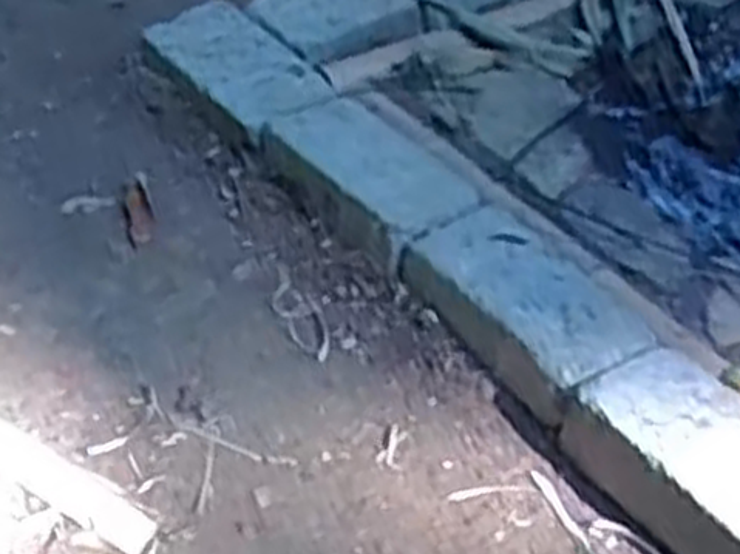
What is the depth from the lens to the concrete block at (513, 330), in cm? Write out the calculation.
Edge pixels: (446, 224), (598, 374)
True span parallel to the image plane: about 18.2 cm
Span in pixels = sqrt((598 - 446)^2 + (374 - 224)^2) = 214 px
Focal length: about 1180 px
Distance from the camera = focal length * true span / span in pixels = 1180 * 18.2 / 214 = 100.4 cm
